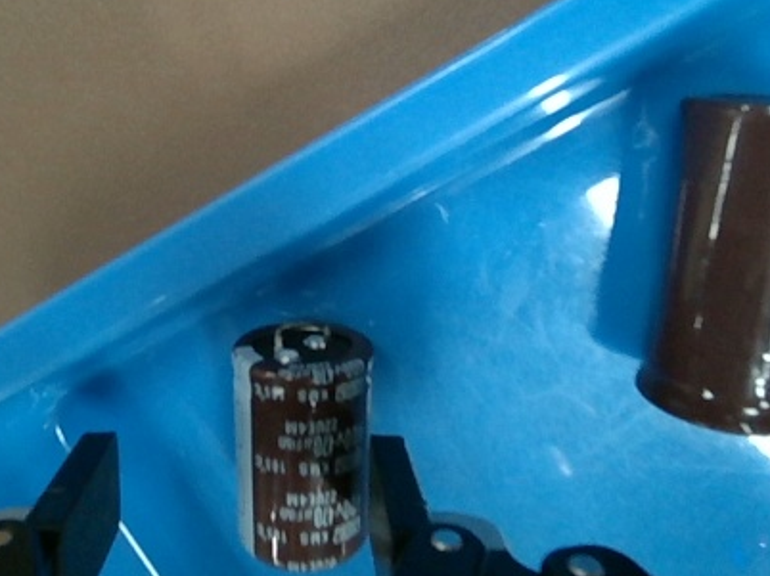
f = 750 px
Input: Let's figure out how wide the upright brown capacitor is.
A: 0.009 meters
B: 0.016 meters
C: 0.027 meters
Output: C
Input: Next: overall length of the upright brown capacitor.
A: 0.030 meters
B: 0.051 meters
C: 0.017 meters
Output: B
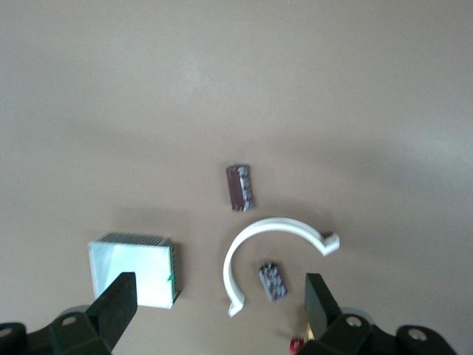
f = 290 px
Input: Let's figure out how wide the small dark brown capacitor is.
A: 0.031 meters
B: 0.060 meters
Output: A
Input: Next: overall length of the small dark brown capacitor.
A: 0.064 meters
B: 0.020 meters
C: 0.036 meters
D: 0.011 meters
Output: A
